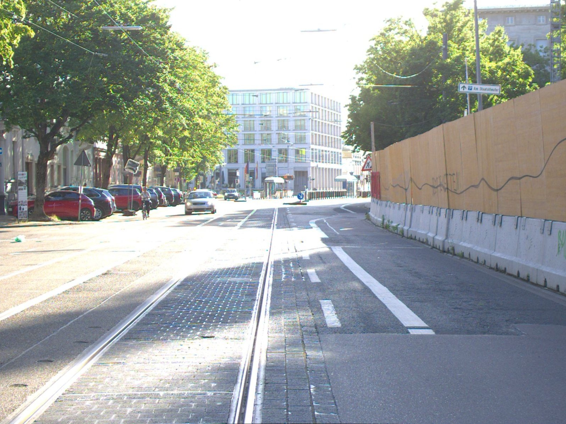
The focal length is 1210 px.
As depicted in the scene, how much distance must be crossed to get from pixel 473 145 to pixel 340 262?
447 cm

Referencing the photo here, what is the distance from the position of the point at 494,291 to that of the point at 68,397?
10.1 m

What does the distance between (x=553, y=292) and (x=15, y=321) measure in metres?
8.00

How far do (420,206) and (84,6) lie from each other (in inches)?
756

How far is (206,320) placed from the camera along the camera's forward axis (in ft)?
45.5

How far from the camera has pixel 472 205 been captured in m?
27.1

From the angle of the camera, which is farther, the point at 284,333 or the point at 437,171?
the point at 437,171

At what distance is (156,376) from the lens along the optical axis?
9597 millimetres

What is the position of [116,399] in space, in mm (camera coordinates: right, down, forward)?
(-1193, 1331, 8688)

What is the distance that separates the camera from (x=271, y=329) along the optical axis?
43.3 feet

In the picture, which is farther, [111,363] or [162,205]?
[162,205]

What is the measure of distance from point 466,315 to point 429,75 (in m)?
55.8

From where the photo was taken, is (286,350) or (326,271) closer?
(286,350)

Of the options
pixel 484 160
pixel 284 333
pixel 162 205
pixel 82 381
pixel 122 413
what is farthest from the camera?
pixel 162 205

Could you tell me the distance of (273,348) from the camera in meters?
11.3

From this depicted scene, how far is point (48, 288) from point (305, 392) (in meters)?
10.1

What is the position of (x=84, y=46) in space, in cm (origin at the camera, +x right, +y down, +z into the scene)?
(-832, -688, 5068)

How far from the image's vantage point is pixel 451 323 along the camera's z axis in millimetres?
13450

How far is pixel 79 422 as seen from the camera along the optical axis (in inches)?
313

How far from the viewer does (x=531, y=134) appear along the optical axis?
20.2 metres

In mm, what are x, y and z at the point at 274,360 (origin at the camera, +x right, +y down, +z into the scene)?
(-74, 1285, 10512)

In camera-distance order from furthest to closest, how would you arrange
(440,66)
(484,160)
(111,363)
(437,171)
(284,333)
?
(440,66), (437,171), (484,160), (284,333), (111,363)

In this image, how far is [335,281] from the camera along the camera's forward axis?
19.3m
